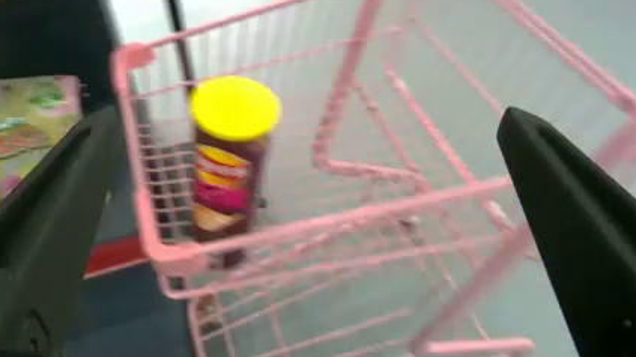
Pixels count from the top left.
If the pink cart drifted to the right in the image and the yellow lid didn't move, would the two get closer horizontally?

no

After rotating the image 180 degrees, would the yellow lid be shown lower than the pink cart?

yes

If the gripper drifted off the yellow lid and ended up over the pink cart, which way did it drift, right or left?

right

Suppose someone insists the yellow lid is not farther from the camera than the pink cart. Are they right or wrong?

right

